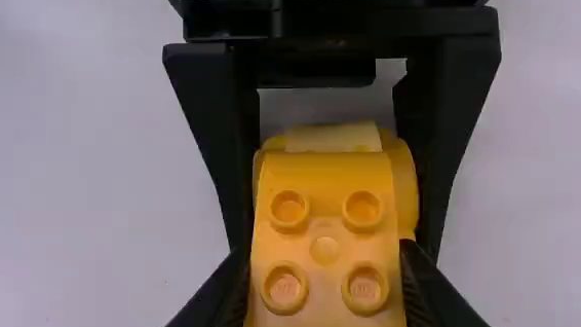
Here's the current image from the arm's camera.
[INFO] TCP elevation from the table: 5.8 cm
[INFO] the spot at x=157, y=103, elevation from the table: 0.0 cm
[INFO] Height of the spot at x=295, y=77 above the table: 2.9 cm
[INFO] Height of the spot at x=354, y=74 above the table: 2.4 cm
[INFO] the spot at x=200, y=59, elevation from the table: 7.1 cm
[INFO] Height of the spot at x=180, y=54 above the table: 7.2 cm
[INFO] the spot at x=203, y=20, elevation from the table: 7.4 cm
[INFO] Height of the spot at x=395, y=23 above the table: 7.4 cm
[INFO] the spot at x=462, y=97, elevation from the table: 5.9 cm
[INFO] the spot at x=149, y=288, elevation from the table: 0.0 cm
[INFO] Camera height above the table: 15.6 cm
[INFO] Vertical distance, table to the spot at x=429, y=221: 2.8 cm
